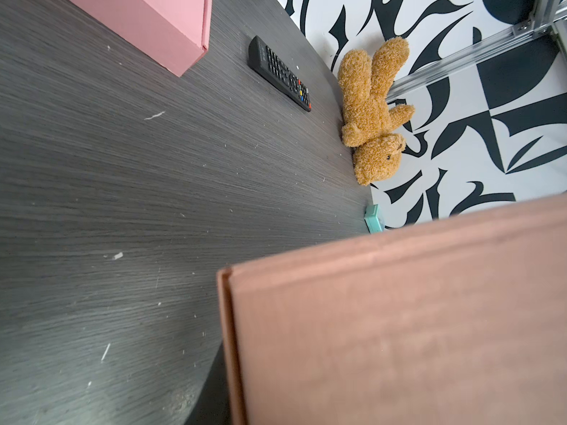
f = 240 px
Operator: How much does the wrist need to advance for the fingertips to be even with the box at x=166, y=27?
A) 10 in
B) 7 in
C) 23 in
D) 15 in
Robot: B)
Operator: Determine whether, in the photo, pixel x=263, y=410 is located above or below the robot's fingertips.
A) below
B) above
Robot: A)
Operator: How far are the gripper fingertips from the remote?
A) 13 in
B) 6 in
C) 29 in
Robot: A)
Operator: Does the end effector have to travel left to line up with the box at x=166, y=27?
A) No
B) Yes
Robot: B)
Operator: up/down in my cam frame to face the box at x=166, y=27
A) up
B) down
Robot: A)
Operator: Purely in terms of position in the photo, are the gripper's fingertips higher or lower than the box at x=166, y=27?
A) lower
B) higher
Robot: A)
